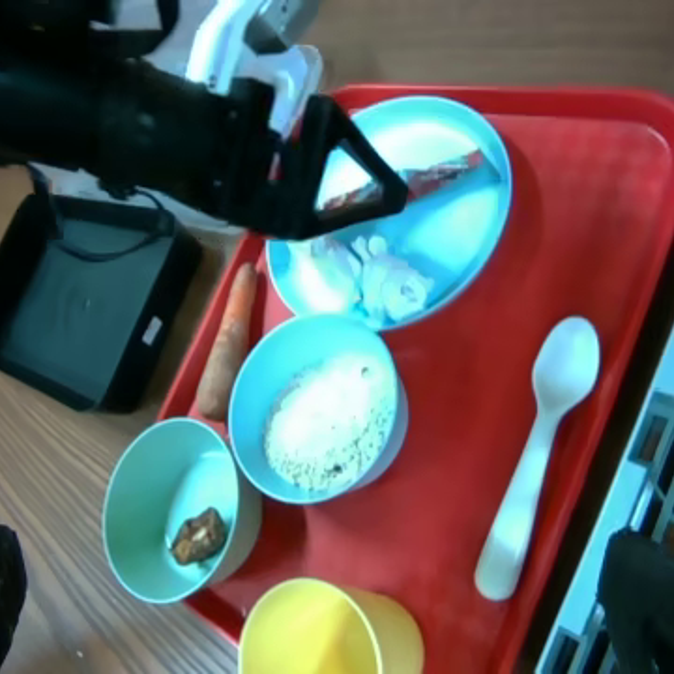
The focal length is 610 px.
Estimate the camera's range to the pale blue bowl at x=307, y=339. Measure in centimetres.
~40.4 centimetres

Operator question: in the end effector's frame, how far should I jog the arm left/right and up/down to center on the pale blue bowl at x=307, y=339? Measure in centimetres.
0.5 centimetres to the left; 10.0 centimetres down

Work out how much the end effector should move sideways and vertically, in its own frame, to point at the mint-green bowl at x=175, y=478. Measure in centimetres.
10.3 centimetres to the left; 20.9 centimetres down

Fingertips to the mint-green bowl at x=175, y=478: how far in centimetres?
~37.1 centimetres

